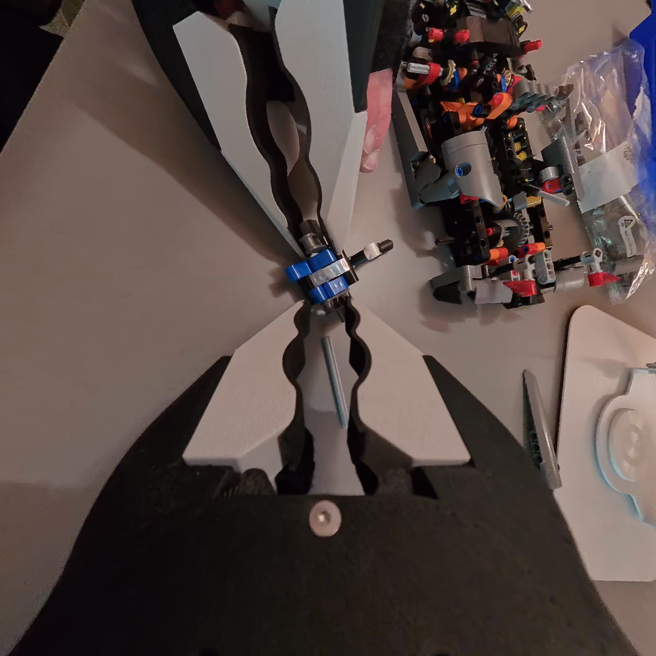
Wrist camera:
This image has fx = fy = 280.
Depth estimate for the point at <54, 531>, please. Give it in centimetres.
Approx. 11.7 centimetres.

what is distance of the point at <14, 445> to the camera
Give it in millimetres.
Approx. 116 millimetres.

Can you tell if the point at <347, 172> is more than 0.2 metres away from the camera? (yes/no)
No.

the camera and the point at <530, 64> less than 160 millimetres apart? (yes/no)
No.

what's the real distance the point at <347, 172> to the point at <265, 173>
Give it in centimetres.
Approx. 3.8 centimetres.

